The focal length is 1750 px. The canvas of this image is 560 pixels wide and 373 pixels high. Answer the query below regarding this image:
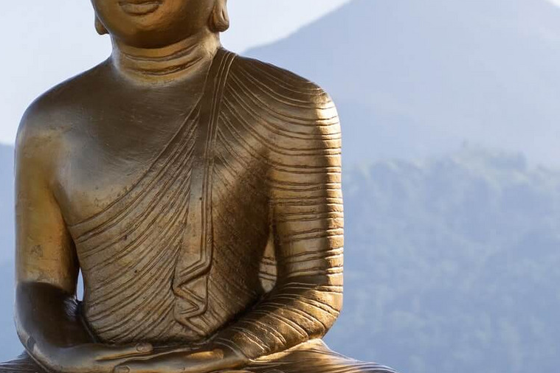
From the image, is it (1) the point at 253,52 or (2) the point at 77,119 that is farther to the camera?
(1) the point at 253,52

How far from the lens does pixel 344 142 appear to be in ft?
143

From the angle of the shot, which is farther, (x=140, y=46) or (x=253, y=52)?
(x=253, y=52)

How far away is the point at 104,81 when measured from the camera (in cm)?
545

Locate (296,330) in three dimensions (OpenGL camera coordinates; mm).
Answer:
(46, -410, -4989)

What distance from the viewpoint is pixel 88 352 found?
4.85 metres

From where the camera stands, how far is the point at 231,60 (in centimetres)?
544

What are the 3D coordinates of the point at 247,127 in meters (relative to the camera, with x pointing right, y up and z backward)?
(-0.10, 0.18, -5.25)

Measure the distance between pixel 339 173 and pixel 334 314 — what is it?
0.44 metres

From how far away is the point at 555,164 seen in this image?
37.7 m

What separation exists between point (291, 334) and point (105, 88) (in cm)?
103

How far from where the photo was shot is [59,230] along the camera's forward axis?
5.36m

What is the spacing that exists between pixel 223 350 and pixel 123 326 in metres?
0.51

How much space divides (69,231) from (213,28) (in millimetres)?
787

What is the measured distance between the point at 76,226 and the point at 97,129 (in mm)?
303

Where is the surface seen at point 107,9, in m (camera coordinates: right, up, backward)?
(-0.53, 0.54, -5.35)

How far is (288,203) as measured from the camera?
523 cm

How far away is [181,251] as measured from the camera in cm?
519

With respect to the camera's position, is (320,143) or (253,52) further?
(253,52)

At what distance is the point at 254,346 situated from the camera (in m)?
4.85

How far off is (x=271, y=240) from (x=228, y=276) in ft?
0.71
